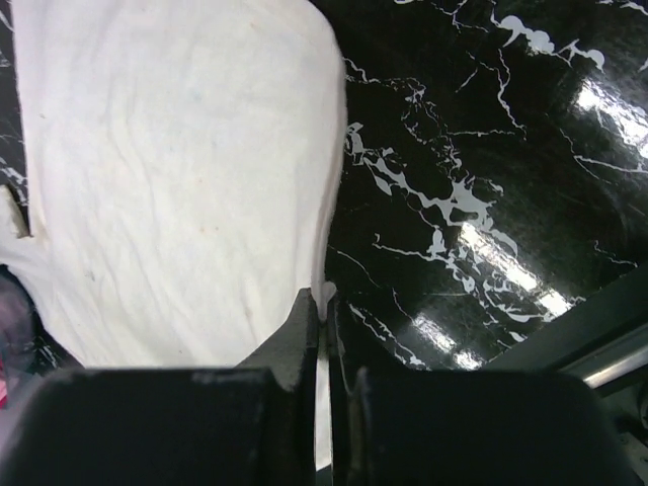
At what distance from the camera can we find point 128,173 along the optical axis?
383 millimetres

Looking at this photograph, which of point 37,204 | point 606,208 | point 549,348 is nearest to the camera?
point 606,208

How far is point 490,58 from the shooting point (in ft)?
0.673

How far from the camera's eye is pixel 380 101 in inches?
9.52

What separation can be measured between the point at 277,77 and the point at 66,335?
589 millimetres

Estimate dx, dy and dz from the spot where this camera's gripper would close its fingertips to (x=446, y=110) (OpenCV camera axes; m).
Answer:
(0.070, -0.098, 0.078)

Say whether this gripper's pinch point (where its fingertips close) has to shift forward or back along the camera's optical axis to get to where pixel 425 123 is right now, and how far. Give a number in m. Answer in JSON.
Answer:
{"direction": "forward", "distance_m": 0.086}

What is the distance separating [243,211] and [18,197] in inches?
15.19

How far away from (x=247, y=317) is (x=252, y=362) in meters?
0.322

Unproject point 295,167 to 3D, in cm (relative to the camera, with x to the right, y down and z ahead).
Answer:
(-2.4, -5.8, 28.8)

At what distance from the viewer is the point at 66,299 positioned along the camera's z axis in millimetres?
578

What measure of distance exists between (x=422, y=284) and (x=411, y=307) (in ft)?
0.078

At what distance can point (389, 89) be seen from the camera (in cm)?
23.6

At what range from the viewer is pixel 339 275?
320mm

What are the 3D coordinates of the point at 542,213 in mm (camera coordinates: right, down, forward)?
(124, -20, 227)

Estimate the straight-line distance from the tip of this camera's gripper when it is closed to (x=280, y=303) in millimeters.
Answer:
222

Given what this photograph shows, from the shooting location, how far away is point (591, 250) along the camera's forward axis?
0.735 feet

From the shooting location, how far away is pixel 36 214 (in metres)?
0.491

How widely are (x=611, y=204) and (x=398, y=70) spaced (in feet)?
0.450

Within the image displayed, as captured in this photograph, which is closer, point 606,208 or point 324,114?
point 606,208

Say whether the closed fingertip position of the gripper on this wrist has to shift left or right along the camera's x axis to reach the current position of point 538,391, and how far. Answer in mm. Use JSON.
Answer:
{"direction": "right", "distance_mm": 19}

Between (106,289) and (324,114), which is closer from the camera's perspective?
(324,114)

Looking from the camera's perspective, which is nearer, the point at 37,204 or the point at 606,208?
the point at 606,208

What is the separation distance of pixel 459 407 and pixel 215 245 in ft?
1.169

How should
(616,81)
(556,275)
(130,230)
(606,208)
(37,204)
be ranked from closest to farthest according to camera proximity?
1. (616,81)
2. (606,208)
3. (556,275)
4. (130,230)
5. (37,204)

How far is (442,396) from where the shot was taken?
3.3 centimetres

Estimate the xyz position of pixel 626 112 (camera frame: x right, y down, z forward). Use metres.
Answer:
(0.144, -0.065, 0.190)
